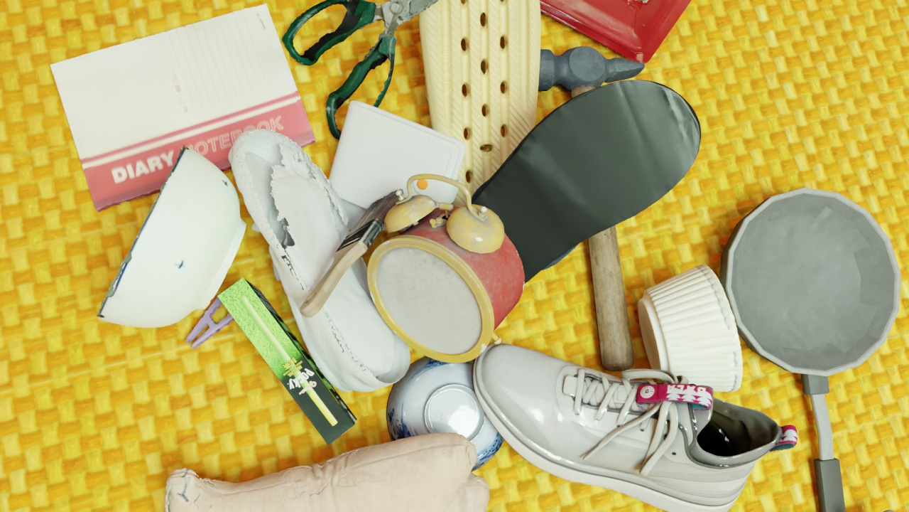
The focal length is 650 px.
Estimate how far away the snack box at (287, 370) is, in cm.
55.4
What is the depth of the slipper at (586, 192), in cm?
57.4
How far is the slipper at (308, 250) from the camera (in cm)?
56.5
